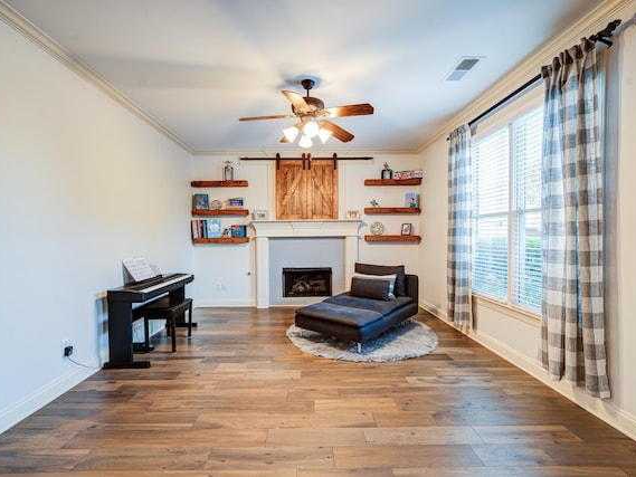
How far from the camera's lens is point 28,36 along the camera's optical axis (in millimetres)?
1988

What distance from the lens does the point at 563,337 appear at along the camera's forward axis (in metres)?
2.08

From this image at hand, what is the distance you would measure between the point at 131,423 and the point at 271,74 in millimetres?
2986

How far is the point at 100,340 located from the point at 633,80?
4581mm

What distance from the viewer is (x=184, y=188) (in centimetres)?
466

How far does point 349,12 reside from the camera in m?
1.93

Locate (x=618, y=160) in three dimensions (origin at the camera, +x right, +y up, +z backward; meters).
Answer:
(1.91, 0.50, -1.85)

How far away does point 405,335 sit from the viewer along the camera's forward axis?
3.49m

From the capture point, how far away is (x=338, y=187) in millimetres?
5039

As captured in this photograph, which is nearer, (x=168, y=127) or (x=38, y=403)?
(x=38, y=403)

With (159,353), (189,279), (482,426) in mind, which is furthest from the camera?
(189,279)

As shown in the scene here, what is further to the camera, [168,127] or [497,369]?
[168,127]

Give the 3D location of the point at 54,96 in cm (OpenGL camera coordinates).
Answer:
(-212, 114, -221)

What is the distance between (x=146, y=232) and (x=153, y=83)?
5.70 ft

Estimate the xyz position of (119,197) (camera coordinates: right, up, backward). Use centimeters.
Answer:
(-215, 45, -299)

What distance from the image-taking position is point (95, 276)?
2638mm

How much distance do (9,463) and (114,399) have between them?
65cm

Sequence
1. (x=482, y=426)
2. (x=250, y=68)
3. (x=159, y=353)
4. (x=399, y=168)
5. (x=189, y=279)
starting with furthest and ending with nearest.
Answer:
(x=399, y=168), (x=189, y=279), (x=159, y=353), (x=250, y=68), (x=482, y=426)

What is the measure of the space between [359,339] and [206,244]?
3268mm

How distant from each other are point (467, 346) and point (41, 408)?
12.7 ft

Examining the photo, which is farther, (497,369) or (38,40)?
(497,369)

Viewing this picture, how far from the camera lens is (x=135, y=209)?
329 centimetres

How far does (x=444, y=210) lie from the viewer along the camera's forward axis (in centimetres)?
417
